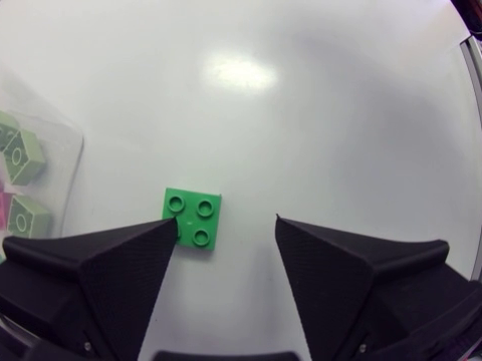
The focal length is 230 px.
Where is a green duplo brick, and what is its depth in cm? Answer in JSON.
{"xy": [191, 206], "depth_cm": 12.2}
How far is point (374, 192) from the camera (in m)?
0.14
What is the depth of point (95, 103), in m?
0.15
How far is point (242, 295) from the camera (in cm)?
13.3
